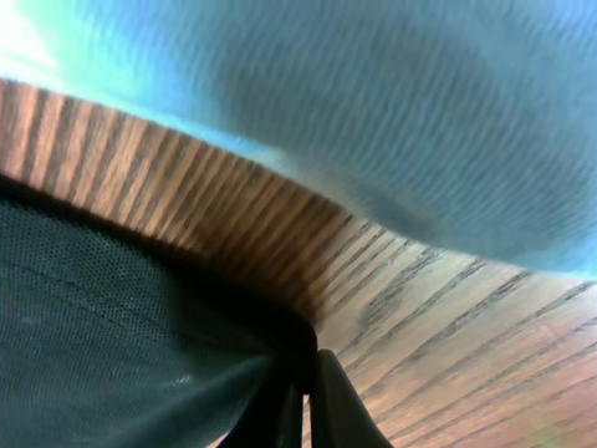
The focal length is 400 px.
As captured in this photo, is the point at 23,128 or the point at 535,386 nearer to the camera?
the point at 23,128

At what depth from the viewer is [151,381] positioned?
11.1 cm

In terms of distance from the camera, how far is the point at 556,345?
96 mm

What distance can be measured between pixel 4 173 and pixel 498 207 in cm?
9.3

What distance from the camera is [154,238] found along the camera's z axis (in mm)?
87

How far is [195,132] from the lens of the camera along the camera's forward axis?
6.9 centimetres

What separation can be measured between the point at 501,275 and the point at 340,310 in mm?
36

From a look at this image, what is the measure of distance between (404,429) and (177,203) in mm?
103

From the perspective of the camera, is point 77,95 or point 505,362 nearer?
point 77,95

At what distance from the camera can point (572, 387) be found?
0.106 m

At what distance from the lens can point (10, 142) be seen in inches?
2.98

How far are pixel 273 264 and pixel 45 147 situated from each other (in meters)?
0.049

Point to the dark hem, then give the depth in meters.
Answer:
(61, 310), 0.099 meters

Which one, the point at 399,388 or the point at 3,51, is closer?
the point at 3,51

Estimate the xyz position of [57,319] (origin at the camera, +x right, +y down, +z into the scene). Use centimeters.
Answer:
(-6.0, 2.4, 10.1)

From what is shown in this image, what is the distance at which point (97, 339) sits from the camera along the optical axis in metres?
0.104

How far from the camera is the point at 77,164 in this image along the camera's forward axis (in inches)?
3.05

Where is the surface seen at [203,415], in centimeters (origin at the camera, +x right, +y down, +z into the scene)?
(-2.8, 5.5, 11.7)
